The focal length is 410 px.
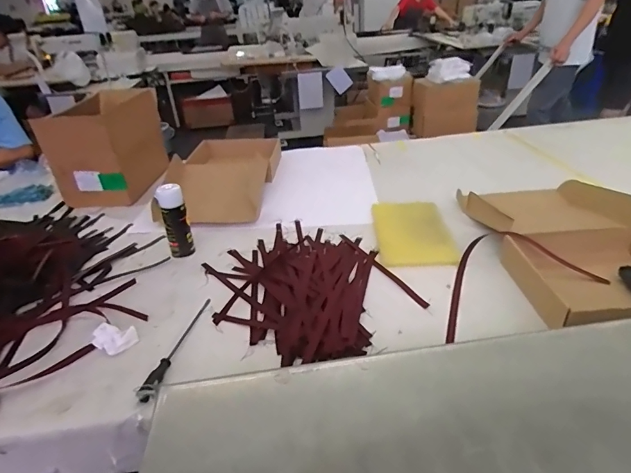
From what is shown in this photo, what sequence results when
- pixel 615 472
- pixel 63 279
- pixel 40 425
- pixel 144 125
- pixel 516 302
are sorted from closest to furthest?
1. pixel 615 472
2. pixel 40 425
3. pixel 516 302
4. pixel 63 279
5. pixel 144 125

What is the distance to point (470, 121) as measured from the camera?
269.4 centimetres

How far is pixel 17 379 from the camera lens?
0.756 metres

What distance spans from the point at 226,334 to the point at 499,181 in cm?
104.5

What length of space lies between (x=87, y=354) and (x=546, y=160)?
4.896 feet

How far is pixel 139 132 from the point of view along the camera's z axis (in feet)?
4.405

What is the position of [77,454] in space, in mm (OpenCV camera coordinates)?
(-418, 381, 702)

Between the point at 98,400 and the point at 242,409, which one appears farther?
the point at 98,400

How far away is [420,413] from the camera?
1.837 ft

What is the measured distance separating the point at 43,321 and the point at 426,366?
806 mm

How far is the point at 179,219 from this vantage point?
1049mm

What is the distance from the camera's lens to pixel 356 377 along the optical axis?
24.10 inches

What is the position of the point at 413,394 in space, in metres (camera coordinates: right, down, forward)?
(0.139, 0.224, 0.581)

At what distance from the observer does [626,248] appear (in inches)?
38.77

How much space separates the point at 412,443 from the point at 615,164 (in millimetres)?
1279

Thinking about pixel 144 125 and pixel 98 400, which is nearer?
pixel 98 400

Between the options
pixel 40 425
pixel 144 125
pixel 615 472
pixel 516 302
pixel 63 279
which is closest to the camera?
pixel 615 472

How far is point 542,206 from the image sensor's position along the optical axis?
114.4 cm

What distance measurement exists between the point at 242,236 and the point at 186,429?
2.190ft

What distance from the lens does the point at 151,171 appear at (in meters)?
1.445

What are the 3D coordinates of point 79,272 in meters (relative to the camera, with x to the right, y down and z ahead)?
(-0.603, 0.093, 1.021)

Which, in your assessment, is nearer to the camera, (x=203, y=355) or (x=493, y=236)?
(x=203, y=355)

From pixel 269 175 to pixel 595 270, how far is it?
1.001 metres
